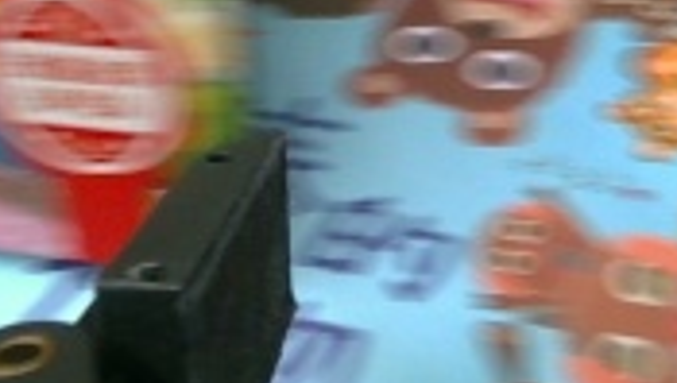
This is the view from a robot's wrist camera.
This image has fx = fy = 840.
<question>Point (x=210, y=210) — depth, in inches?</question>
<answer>around 3.2in</answer>
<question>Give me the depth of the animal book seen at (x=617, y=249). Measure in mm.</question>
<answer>around 144mm</answer>
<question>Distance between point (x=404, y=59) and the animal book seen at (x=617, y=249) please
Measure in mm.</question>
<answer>around 61mm</answer>
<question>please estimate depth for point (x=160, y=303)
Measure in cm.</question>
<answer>around 6.8cm</answer>
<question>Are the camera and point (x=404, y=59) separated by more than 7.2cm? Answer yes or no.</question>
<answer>yes</answer>
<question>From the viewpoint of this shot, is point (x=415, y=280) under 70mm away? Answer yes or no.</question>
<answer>no</answer>
